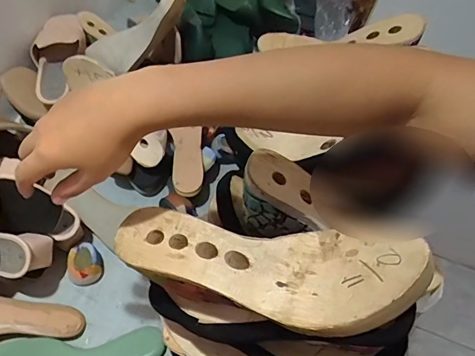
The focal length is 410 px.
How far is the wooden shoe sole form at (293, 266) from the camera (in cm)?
32.7
